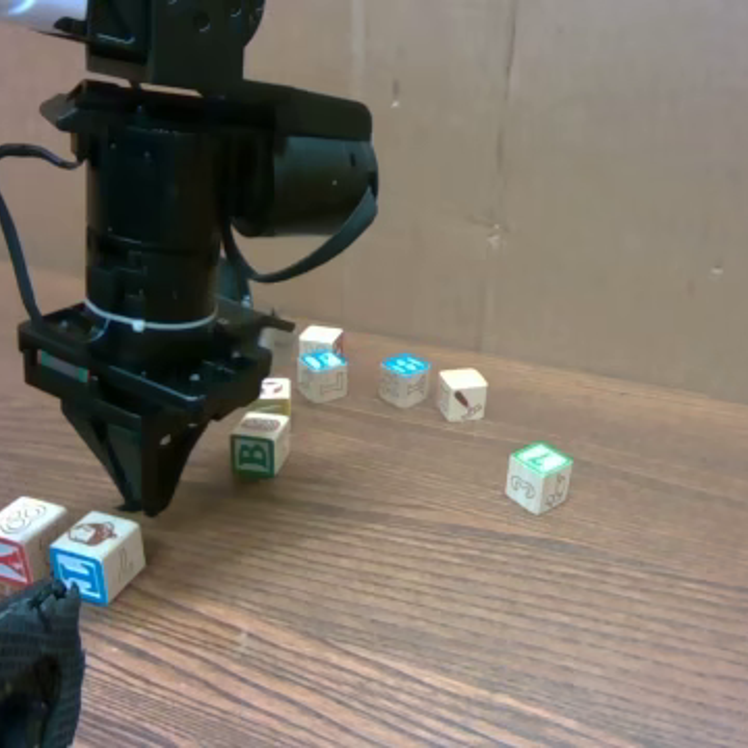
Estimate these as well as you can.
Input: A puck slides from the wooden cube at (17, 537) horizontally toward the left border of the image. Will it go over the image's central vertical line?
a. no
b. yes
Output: a
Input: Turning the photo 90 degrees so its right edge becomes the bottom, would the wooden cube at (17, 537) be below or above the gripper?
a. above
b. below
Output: a
